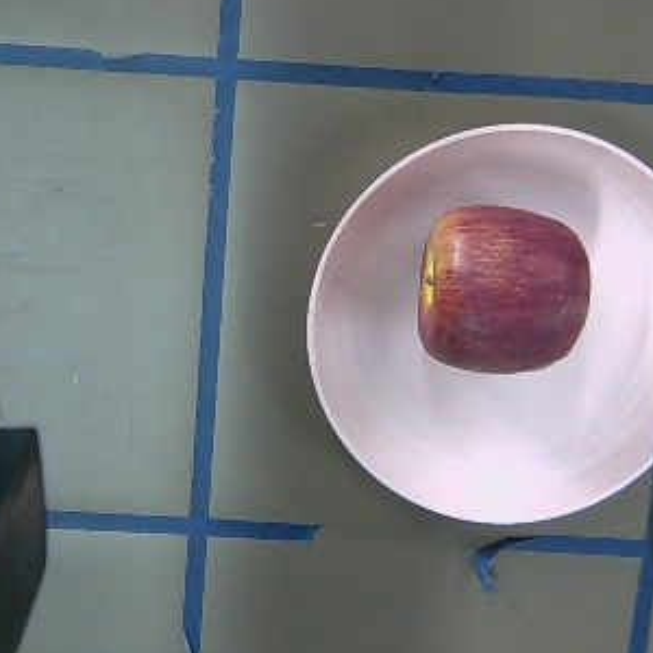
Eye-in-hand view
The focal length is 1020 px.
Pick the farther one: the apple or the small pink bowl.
the small pink bowl
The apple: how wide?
71 millimeters
